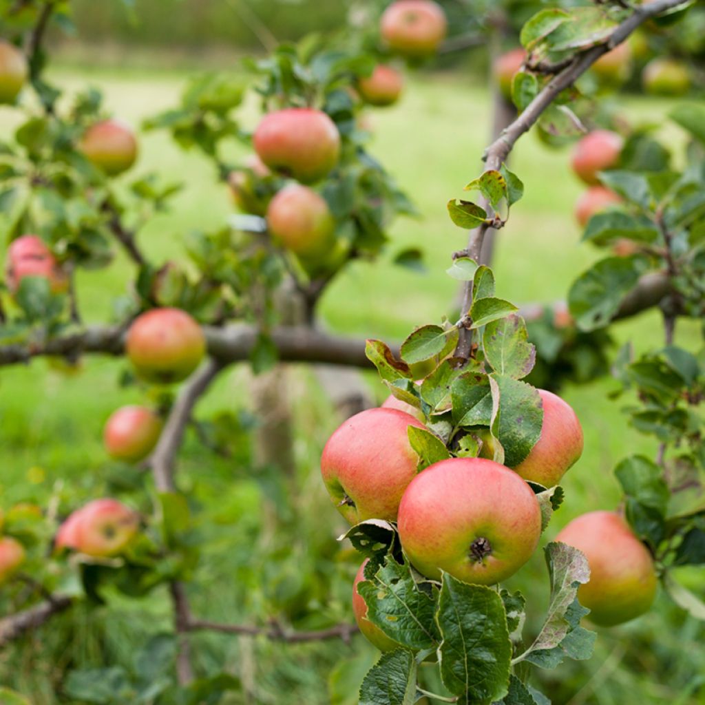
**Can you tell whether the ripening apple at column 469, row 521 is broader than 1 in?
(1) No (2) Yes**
2

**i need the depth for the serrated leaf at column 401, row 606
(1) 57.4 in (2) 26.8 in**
2

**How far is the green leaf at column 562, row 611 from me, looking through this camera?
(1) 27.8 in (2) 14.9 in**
1

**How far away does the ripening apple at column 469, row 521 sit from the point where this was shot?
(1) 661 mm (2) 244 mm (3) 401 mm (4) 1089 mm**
1

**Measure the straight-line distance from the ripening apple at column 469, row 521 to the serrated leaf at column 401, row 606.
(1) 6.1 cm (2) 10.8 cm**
1

